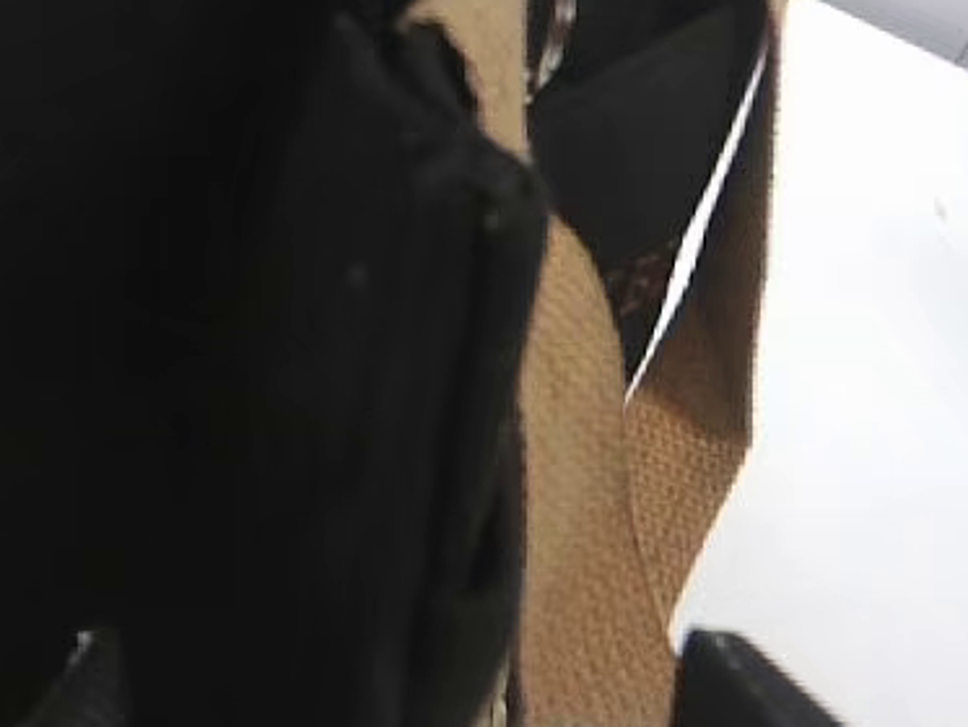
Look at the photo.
right of the claw: the bag at 105,684? Reply YES or NO.
NO
Estimate the distance from the camera to the bag at 105,684.
0.110 m
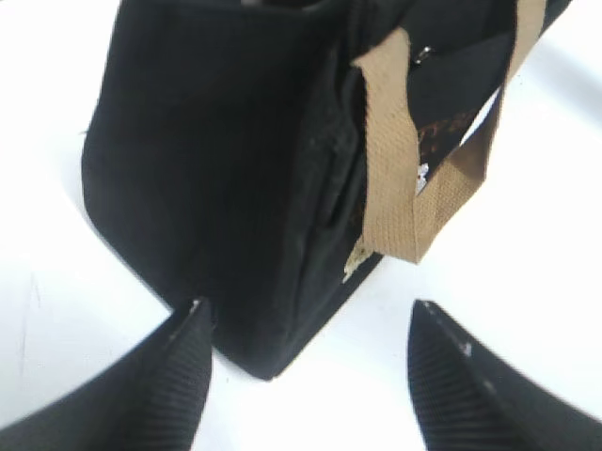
right of the claw: the tan handle? Reply YES or NO.
YES
Estimate the distance from the camera to the tan handle.
0.225 m
